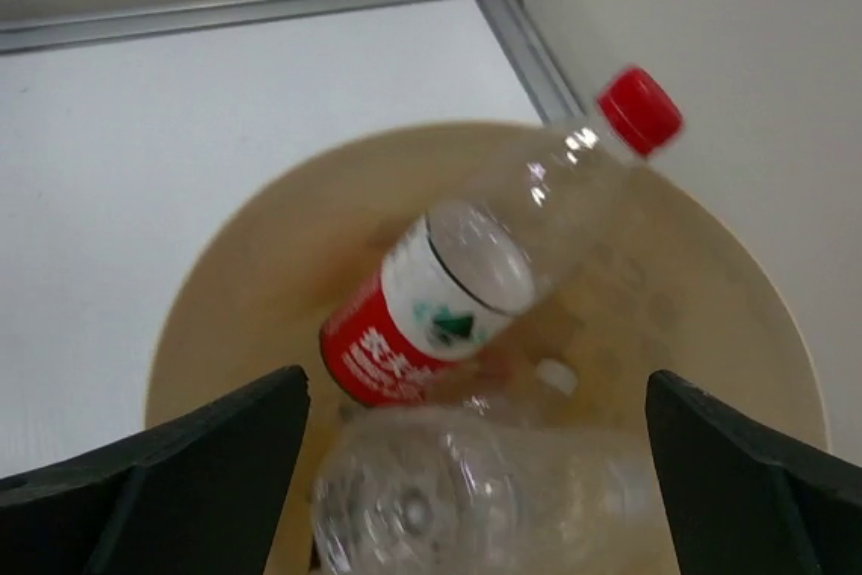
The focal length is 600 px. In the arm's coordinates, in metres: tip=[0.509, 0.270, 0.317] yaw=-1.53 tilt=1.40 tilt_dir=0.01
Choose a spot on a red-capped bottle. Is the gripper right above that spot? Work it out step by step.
Red-capped bottle: pixel (431, 291)
Going straight down, the gripper lands at: (411, 545)
Error right in the image ≈ -0.009 m, after correcting for the viewing angle (in raw pixels, the point is right of the landing spot)
Error up in the image ≈ 0.066 m
Image right, in the arm's axes = (cos(yaw), sin(yaw)) = (cos(-1.53), sin(-1.53)) = (0.041, -0.999)
Image up, in the arm's axes = (-sin(yaw), cos(yaw)) = (0.999, 0.041)
Move = error right × image right + error up × image up = -0.009 × (0.041, -0.999) + 0.066 × (0.999, 0.041) = (0.066, 0.012) m
Goal = tip + move = (0.509, 0.270) + (0.066, 0.012) = (0.575, 0.282) m
Distance to move = √(0.066² + 0.012²) = 0.067 m
Lined up (within 0.02 m)? 0.067 ≥ 0.02, so no
